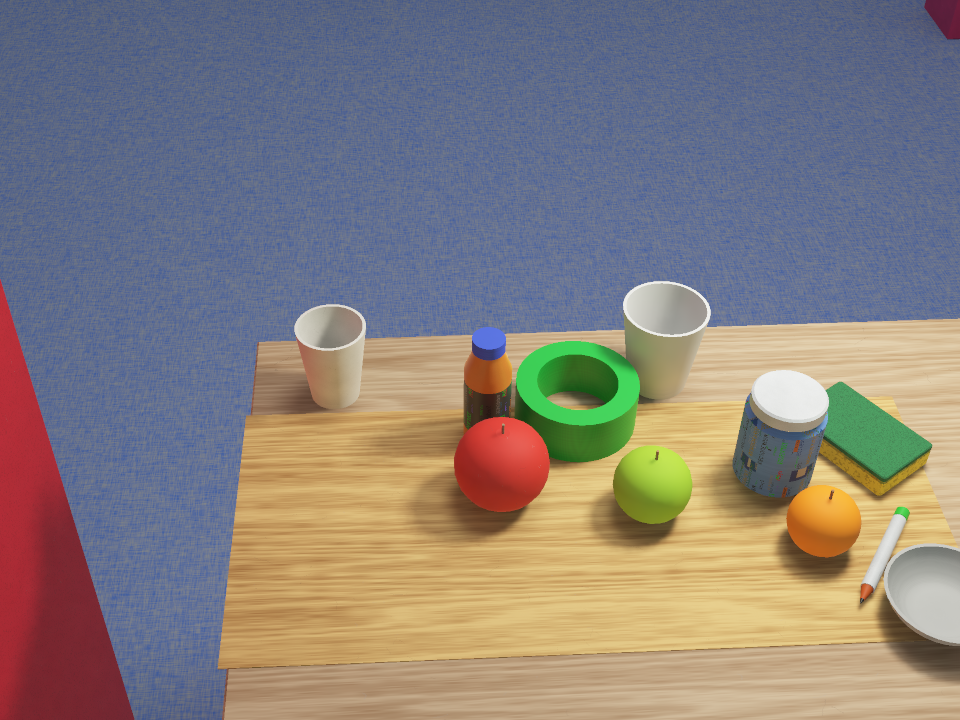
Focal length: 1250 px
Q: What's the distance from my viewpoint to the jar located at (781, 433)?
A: Approx. 1.07 m
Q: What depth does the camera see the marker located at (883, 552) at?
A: Approx. 1.07 m
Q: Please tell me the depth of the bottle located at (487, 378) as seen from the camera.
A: Approx. 1.11 m
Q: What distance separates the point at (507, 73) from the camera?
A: Approx. 3.20 m
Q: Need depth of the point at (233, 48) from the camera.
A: Approx. 3.27 m
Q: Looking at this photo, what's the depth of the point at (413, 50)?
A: Approx. 3.28 m
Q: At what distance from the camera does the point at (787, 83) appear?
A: Approx. 3.18 m
